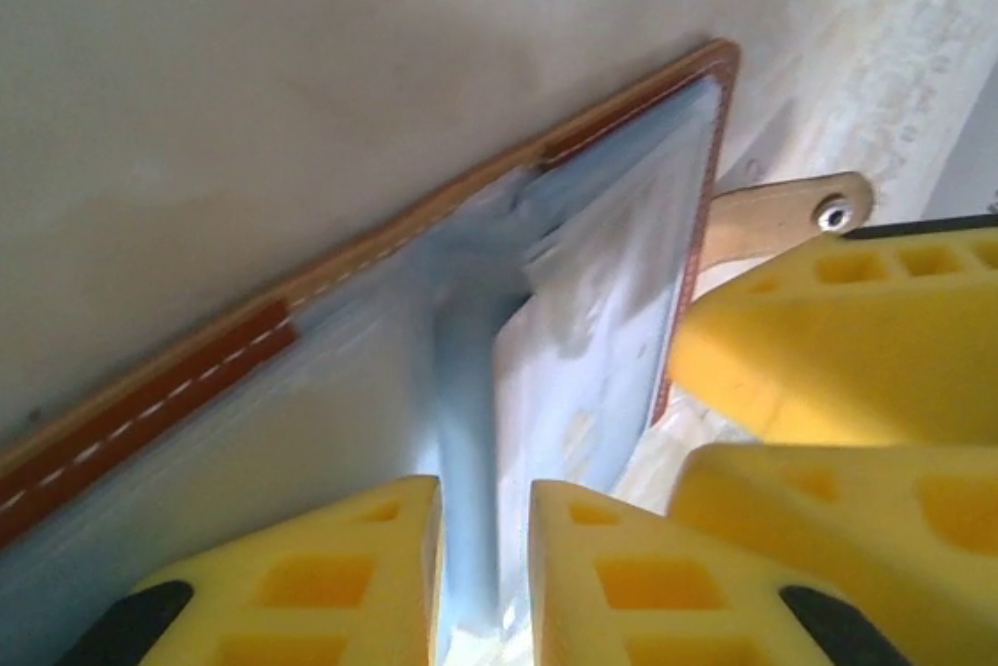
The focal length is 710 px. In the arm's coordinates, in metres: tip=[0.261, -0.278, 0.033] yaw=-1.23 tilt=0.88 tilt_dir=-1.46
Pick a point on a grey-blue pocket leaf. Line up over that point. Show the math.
Grey-blue pocket leaf: pixel (466, 411)
Where the gripper would land: (423, 464)
Gap right in the image ≈ 0.006 m
Gap up in the image ≈ 0.007 m
Image right, in the arm's axes = (cos(yaw), sin(yaw)) = (cos(-1.23), sin(-1.23)) = (0.334, -0.942)
Image up, in the arm's axes = (-sin(yaw), cos(yaw)) = (0.942, 0.334)
Move = gap right * image right + gap up * image up = 0.006 * (0.334, -0.942) + 0.007 * (0.942, 0.334) = (0.009, -0.003) m
Goal = tip + move = (0.261, -0.278) + (0.009, -0.003) = (0.270, -0.281) m
Distance to move = sqrt(0.009^2 + (-0.003)^2) = 0.009 m
Lined up to begin with (within 0.02 m)? 0.009 < 0.02, so yes
